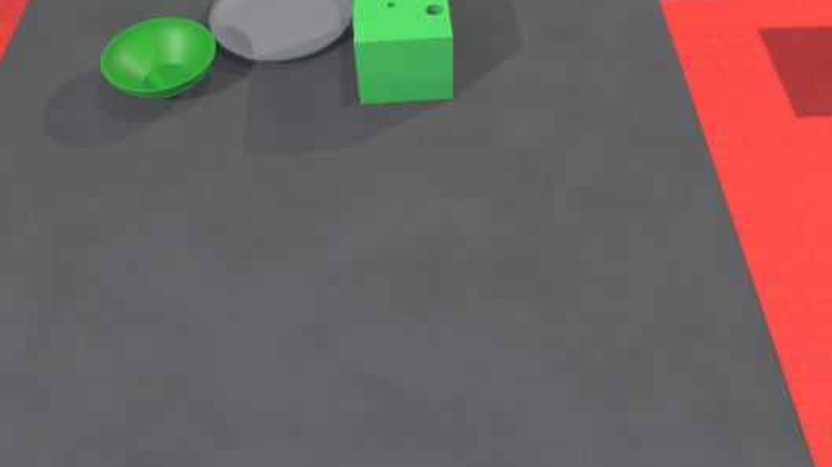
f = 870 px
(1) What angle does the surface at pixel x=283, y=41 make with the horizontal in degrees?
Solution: 0°
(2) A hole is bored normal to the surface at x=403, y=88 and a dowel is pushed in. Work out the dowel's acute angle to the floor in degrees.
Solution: 0°
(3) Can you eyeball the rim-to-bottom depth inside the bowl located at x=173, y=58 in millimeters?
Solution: 31 millimeters
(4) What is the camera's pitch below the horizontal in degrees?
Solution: 52°
